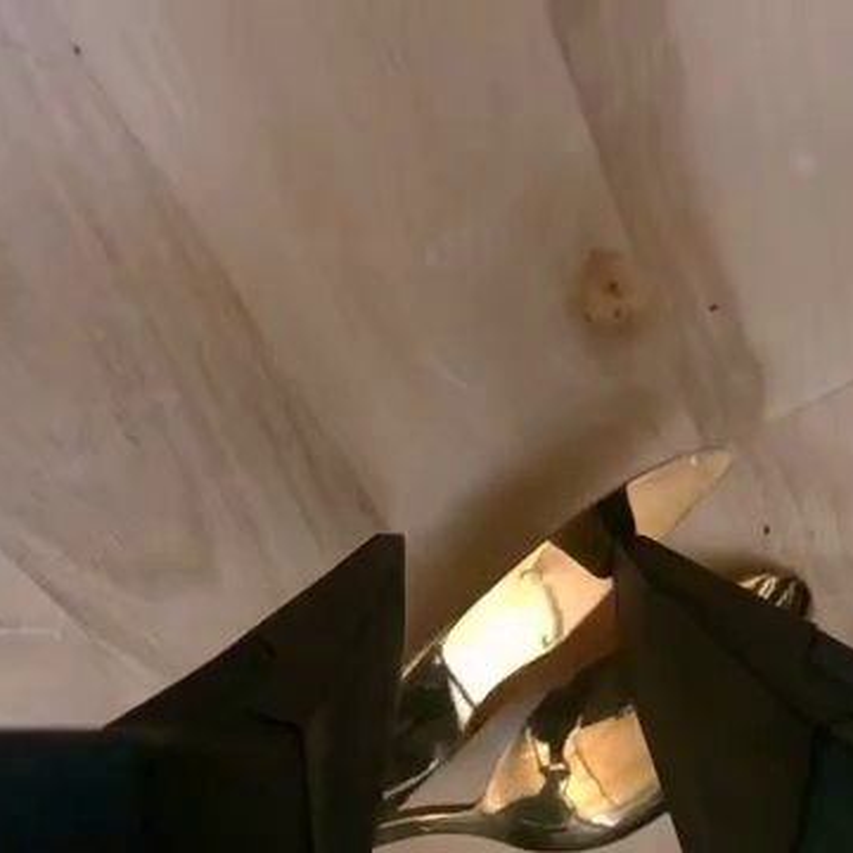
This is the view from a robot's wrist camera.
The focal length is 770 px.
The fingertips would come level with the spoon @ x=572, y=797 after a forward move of 1.0 centimeters.
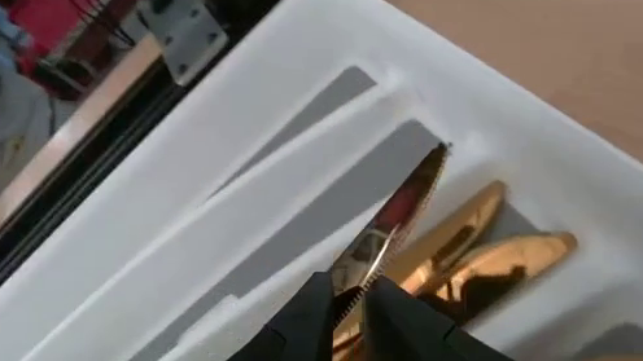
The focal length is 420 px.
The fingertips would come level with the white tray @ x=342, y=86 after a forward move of 13.5 centimeters.
